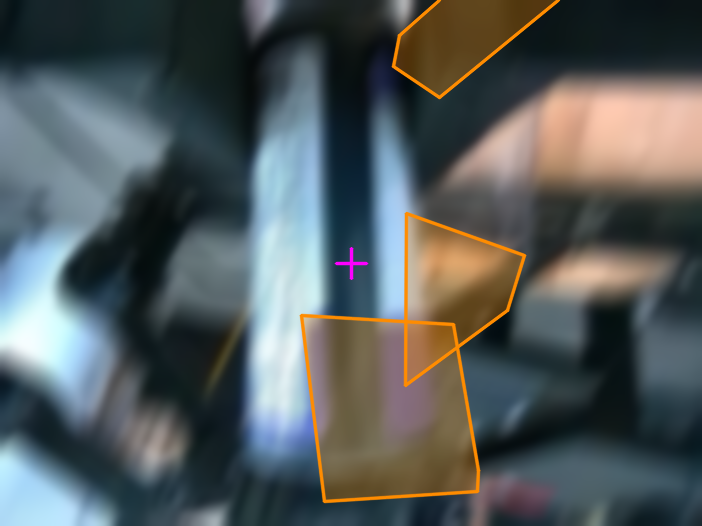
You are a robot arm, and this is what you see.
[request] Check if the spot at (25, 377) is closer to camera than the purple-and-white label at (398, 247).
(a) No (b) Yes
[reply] a
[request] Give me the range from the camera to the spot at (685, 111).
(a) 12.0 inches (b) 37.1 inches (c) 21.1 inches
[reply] a
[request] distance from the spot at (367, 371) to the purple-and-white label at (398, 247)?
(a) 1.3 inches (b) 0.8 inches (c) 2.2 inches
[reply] b
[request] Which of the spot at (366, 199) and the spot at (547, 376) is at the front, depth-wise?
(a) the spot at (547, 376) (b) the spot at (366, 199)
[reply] b
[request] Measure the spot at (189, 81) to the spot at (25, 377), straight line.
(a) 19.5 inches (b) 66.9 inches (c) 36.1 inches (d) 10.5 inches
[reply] a
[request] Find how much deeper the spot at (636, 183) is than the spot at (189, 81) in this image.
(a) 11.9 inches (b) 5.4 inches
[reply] a
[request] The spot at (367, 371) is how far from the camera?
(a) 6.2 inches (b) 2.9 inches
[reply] b
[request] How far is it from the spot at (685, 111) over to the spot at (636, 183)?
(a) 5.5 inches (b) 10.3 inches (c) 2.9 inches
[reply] c
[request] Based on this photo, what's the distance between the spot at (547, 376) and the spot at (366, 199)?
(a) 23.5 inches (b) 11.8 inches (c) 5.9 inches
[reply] a
